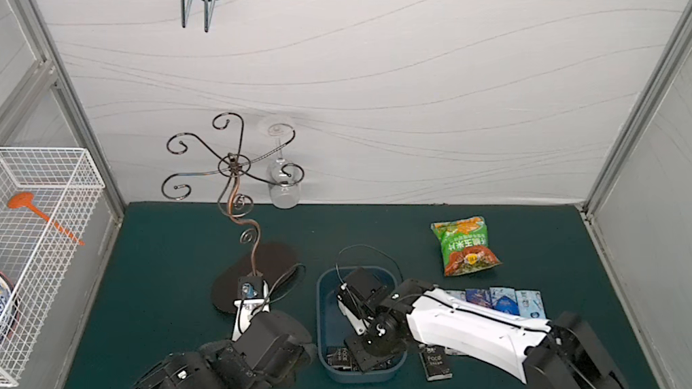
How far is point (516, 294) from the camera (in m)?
1.048
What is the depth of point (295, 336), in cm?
52.9
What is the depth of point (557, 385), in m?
0.501
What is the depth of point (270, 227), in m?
1.002
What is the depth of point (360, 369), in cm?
82.2
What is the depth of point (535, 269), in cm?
112.0
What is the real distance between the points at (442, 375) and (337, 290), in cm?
30.9
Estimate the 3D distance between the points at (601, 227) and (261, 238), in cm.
86.5
